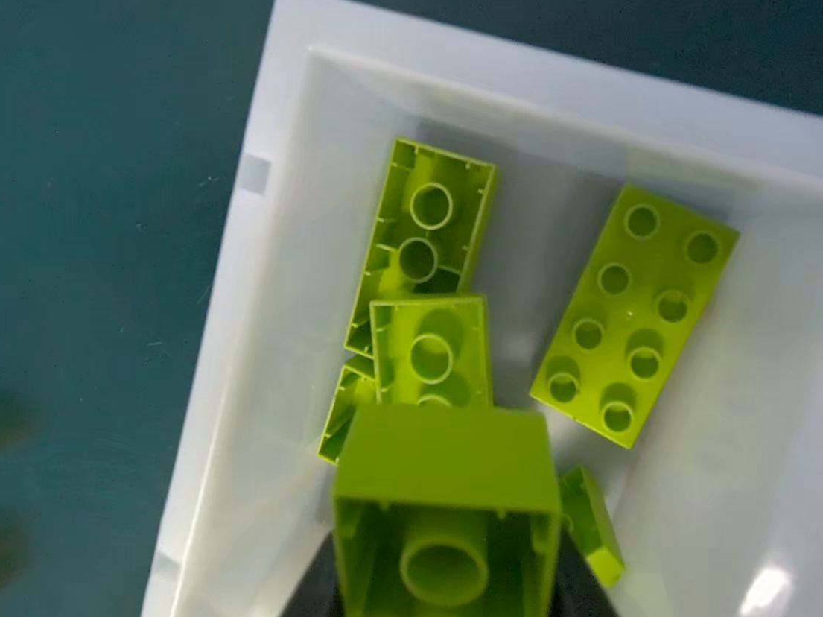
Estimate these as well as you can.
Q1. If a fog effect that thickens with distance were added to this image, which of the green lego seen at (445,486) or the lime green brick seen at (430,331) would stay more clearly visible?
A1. the green lego

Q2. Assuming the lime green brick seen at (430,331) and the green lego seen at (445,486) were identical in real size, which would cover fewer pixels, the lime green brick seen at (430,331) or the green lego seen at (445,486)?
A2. the lime green brick

